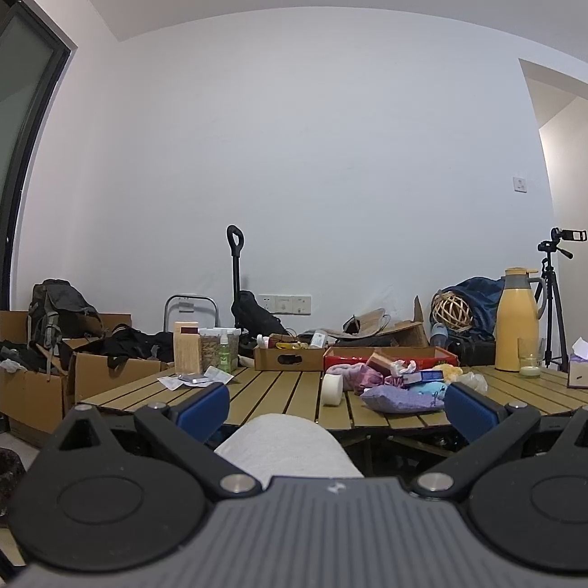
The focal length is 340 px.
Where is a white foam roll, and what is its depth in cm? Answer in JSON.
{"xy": [330, 395], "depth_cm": 61.2}
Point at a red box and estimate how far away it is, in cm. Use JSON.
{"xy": [431, 360], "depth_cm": 78.5}
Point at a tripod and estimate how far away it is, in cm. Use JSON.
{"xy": [547, 248], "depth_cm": 133.6}
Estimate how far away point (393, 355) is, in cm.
100.5
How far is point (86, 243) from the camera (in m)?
1.533
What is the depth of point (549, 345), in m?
1.343
